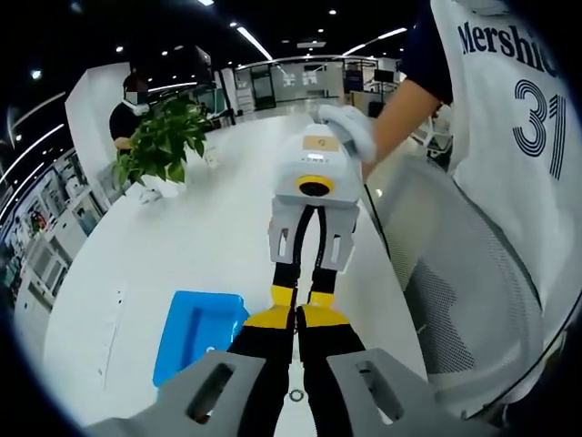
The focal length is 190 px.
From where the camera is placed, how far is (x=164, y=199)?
0.607m

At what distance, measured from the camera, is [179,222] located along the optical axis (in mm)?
480

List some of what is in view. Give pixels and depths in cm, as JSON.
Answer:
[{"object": "potted plant", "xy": [165, 140], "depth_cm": 42.8}]

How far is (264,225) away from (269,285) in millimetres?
157

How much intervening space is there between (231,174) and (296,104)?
591.4cm

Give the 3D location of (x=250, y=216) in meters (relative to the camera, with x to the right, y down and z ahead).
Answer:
(-0.107, -0.006, 0.460)

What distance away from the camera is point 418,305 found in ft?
0.798

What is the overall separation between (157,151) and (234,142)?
2.030 ft

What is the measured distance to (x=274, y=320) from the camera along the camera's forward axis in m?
0.090

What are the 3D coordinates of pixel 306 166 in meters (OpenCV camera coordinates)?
(0.008, -0.035, 0.125)

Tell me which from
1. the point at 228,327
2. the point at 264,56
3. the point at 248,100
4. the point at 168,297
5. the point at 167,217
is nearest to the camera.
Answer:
the point at 228,327

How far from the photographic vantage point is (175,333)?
211 mm

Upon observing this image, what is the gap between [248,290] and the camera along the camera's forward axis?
302 millimetres

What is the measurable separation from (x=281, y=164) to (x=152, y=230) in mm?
550

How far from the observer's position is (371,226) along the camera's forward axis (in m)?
0.381

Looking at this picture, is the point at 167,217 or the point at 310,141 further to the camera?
the point at 167,217

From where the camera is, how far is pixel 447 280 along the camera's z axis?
0.230m

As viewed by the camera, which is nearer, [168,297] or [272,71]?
[168,297]
